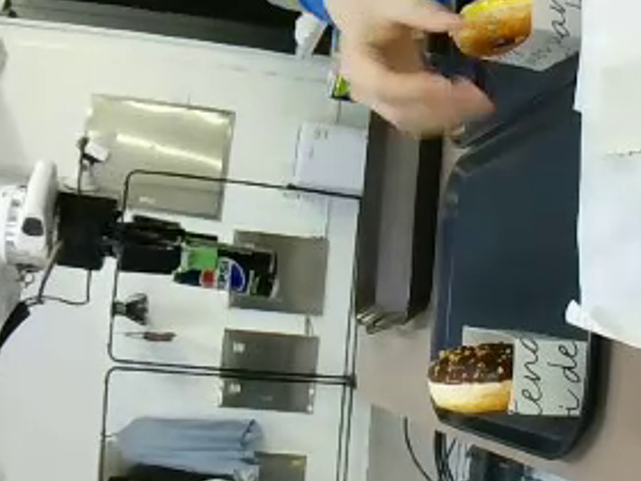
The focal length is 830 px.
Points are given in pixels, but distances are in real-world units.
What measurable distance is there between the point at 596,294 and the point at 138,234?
54.2 centimetres

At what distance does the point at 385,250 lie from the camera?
110.2cm

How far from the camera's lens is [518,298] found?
66.2cm

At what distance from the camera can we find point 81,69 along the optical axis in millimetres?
4170

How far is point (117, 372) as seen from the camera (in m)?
4.08

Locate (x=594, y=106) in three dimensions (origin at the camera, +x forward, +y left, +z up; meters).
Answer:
(0.457, -0.156, 0.079)

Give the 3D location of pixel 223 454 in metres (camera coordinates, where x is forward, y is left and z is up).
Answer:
(4.017, 0.502, -1.051)

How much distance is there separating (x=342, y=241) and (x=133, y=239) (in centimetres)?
344.7

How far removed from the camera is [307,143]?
14.168 feet

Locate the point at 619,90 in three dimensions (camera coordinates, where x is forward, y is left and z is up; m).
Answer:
(0.430, -0.162, 0.084)

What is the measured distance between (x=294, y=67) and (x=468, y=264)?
367.6cm

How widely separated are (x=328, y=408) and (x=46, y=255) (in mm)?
3484

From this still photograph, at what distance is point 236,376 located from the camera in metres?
4.16

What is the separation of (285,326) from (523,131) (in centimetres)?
358.2

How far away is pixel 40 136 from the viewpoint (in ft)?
13.47

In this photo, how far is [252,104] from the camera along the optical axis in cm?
429.4

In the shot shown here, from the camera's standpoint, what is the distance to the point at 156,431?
398.3 centimetres

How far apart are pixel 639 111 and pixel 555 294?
22.1 centimetres
